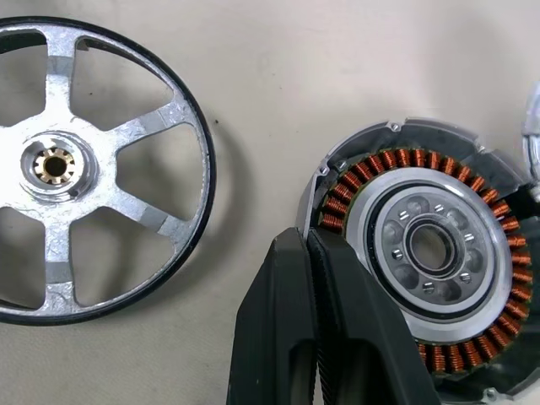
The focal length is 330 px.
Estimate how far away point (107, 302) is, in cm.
9.0
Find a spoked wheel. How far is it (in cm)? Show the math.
Location: (62, 159)
Edge pixels: (107, 30), (107, 313)
Apparent span = 313 - 30 = 283 px
True span: about 8.3 cm
Depth = focal length * true span / apparent span = 330 * 8.3 / 283 = 9.7 cm
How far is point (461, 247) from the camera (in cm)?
11.1
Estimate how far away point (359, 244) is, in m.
0.106
